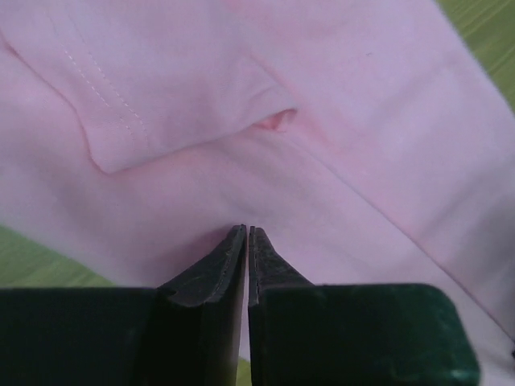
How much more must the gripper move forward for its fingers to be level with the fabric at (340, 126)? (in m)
0.051
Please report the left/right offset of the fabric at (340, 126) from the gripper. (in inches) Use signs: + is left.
-1.9
